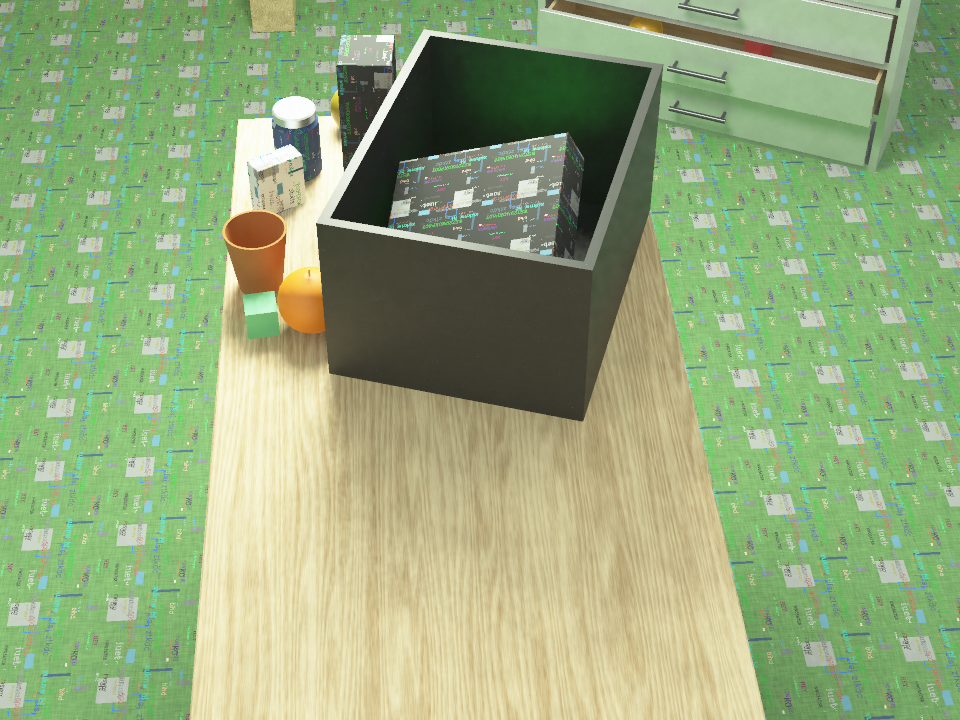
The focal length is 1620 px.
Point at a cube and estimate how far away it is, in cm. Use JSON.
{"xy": [261, 315], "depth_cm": 188.8}
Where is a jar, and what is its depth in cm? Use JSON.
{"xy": [298, 131], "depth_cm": 207.5}
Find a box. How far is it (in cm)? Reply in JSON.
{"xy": [277, 180], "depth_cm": 205.2}
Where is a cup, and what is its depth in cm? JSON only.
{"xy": [257, 249], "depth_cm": 189.9}
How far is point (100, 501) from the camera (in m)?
2.732
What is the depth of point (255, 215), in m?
1.956
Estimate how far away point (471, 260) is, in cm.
169.2
